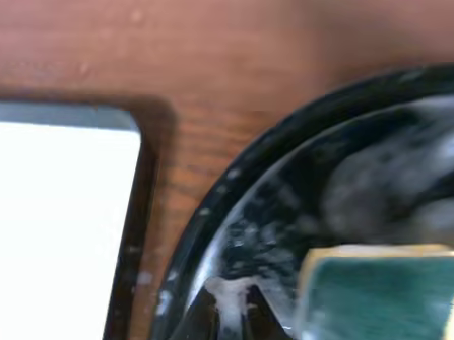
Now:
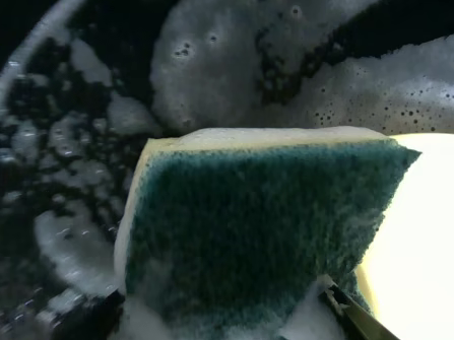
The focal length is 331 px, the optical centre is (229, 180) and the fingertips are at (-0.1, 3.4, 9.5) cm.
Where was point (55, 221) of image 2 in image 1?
[260, 281]
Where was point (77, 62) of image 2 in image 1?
[281, 194]
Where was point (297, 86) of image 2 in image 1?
[411, 212]
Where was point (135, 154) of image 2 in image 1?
[307, 247]
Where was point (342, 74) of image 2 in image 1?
[441, 207]
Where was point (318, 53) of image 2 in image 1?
[425, 194]
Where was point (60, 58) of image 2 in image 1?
[272, 191]
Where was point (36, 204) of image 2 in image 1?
[250, 270]
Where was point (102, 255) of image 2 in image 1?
[285, 305]
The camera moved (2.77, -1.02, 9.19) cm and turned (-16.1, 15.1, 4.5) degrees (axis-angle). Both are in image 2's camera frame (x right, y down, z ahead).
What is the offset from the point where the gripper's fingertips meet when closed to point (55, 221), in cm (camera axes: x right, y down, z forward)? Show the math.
Same point in image 1: (260, 281)
Lens distortion: small
Corrected for the turn = (260, 281) rotated by (16.1, -15.1, -4.5) degrees = (176, 186)
Disparity in x = 176 - 55 = 121 px
Pixels from centre = 176 - 229 = -53 px
Depth = (focal length * move right - pixels from centre * move ahead) / disparity = (331 * 2.77 - (-53) * 9.19) / 121 = (916.87 - (-487.07)) / 121 = 1403.94 / 121 = 11.6 cm
Right of the camera = (x - centre x) * depth / focal length = (55 - 229) * 11.6 / 331 = -6.1 cm
Down from the camera = (y - centre y) * depth / focal length = (221 - 180) * 11.6 / 331 = 1.4 cm
Offset = (right, down, depth) - fingertips = (-6.1, 1.4, 11.6) - (-0.1, 3.4, 9.5) = (-6.0, -2.0, 2.1) cm
Between the fingers? no
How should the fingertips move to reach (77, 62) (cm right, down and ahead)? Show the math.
Same point in image 1: (281, 194)
Lens distortion: small
Corrected for the turn = (281, 194) rotated by (16.1, -15.1, -4.5) degrees = (190, 98)
Disparity in x = 190 - 77 = 113 px
Pixels from centre = 190 - 229 = -39 px
Depth = (focal length * move right - pixels from centre * move ahead) / disparity = (331 * 2.77 - (-39) * 9.19) / 113 = (916.87 - (-358.41)) / 113 = 1275.28 / 113 = 11.3 cm
Right of the camera = (x - centre x) * depth / focal length = (77 - 229) * 11.3 / 331 = -5.2 cm
Down from the camera = (y - centre y) * depth / focal length = (62 - 180) * 11.3 / 331 = -4.0 cm
Offset = (right, down, depth) - fingertips = (-5.2, -4.0, 11.3) - (-0.1, 3.4, 9.5) = (-5.1, -7.4, 1.8) cm
Between the fingers? no
